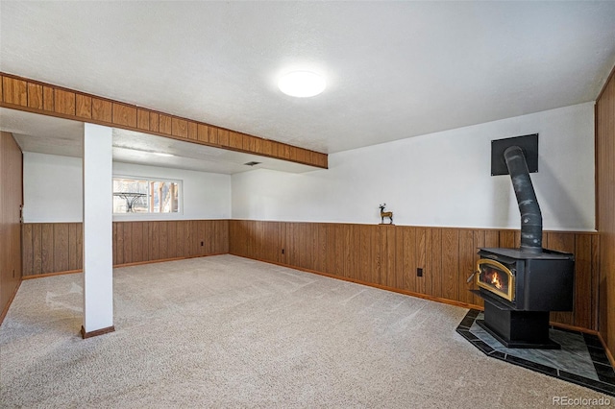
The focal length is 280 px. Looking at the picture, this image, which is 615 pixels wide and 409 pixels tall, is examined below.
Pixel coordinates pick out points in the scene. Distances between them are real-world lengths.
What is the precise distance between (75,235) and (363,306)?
5.58m

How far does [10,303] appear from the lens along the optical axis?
350 centimetres

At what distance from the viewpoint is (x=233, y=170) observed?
7031mm

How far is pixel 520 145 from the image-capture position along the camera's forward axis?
3.15m

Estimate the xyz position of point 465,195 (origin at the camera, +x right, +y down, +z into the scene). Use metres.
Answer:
(2.01, -0.12, 3.55)

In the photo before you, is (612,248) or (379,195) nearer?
(612,248)

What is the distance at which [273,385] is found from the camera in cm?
194

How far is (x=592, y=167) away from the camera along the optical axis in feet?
9.10

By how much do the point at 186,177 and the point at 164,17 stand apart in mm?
5905

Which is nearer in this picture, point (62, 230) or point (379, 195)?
point (379, 195)

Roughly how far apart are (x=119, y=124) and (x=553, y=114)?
4429 mm

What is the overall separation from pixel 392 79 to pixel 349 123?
115cm

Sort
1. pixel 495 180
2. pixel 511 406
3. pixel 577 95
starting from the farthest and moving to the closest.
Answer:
pixel 495 180 → pixel 577 95 → pixel 511 406

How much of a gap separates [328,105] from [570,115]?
98.3 inches

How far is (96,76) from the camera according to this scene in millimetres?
2188

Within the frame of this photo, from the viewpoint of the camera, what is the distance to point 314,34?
5.49 ft

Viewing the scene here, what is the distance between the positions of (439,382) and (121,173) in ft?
21.8

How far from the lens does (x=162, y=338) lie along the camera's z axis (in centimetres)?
263

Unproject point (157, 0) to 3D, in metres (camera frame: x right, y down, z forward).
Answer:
(-0.76, -1.03, 1.42)

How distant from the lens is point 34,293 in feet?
13.1

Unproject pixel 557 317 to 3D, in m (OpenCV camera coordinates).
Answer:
(2.63, 1.19, 2.94)

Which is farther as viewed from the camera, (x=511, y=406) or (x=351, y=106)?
(x=351, y=106)

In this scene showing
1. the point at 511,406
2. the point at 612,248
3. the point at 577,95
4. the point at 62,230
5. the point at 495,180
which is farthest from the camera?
the point at 62,230
